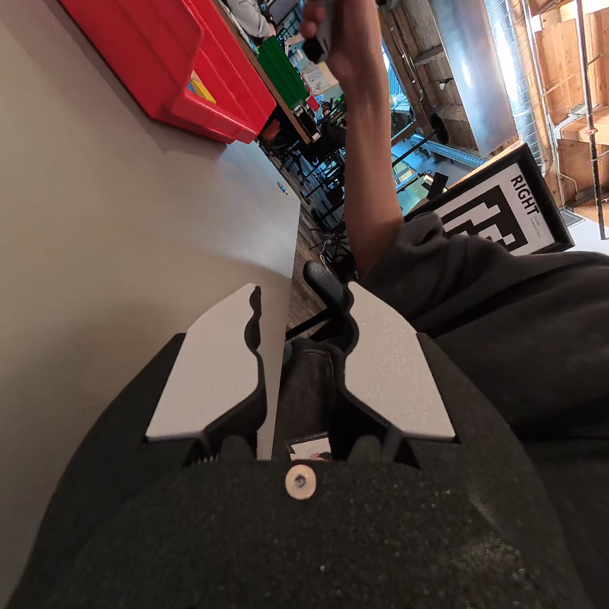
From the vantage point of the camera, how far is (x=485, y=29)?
2.89 meters

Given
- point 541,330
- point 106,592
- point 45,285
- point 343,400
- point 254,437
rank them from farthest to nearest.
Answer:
point 541,330
point 254,437
point 45,285
point 343,400
point 106,592

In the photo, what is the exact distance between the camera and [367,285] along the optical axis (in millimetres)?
391

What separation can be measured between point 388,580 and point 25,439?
13.6 centimetres

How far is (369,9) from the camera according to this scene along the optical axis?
1.007 ft

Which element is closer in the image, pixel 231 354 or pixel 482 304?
pixel 231 354

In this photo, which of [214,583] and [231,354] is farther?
[231,354]

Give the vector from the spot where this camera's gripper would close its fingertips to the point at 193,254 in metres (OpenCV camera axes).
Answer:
(-0.099, -0.035, 0.088)

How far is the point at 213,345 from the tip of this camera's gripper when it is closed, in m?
0.07

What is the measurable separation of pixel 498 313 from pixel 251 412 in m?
0.33

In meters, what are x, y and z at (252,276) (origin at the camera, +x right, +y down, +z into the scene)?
(-0.060, -0.032, 0.293)

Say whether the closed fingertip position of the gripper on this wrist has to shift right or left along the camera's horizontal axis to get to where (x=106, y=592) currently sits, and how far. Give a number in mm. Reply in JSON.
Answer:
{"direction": "left", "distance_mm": 28}

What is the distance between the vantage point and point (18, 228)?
13.2 centimetres

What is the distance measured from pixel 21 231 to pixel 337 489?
7.46 inches

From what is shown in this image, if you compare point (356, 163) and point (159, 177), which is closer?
point (159, 177)

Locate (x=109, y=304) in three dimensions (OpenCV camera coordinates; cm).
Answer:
(-11.5, 0.0, 15.1)

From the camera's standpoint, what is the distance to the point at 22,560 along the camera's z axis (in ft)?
0.28

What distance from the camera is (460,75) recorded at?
3.22 m

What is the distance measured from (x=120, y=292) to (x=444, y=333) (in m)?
0.34

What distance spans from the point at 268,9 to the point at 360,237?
219.5 cm

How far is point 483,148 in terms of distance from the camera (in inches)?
145.13

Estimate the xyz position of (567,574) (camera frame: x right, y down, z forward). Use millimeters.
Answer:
(43, 44, 41)

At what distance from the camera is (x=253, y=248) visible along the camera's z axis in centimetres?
33.2

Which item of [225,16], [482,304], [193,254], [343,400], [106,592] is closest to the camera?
[106,592]

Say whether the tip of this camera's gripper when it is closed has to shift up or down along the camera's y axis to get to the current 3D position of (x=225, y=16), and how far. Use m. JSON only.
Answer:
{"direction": "up", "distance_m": 1.344}

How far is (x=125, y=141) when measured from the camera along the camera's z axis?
0.764ft

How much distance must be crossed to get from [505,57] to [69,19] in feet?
13.47
